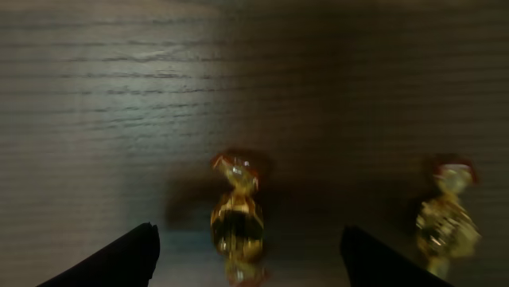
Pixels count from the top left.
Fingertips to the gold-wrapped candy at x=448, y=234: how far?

I'd put it at 2.9 inches.

